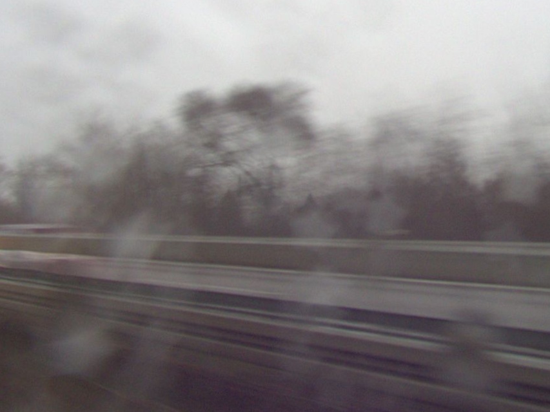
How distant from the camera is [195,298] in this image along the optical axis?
45.2ft

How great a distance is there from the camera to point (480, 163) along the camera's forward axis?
22104mm

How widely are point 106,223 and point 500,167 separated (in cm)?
2592

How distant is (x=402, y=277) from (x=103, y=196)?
3946 centimetres

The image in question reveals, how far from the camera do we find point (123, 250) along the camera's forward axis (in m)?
15.7

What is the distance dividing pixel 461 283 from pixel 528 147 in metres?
23.3

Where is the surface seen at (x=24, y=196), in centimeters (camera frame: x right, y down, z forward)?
(-1818, -69, 5031)

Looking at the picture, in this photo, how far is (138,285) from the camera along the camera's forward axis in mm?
14702

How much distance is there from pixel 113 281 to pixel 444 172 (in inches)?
513

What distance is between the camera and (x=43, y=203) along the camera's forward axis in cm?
4760

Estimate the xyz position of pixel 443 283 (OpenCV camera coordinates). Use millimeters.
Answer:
(951, 424, 3526)

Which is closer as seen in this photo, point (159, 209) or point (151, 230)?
point (151, 230)

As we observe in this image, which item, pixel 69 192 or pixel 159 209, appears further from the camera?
pixel 69 192

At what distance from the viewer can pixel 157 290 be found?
14.4 metres

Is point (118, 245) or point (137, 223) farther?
point (137, 223)

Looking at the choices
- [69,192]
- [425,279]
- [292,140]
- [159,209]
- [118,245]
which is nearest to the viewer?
[425,279]

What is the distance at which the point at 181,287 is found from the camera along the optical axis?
46.4 ft

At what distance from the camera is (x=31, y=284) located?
8.24 meters

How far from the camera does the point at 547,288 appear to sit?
310cm

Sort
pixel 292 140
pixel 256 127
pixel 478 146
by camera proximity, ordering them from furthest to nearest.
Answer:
1. pixel 256 127
2. pixel 292 140
3. pixel 478 146

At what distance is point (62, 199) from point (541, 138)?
3163 centimetres

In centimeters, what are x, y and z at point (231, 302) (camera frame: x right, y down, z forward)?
(-81, 184, 1277)

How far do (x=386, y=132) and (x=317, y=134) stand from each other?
7.04 m
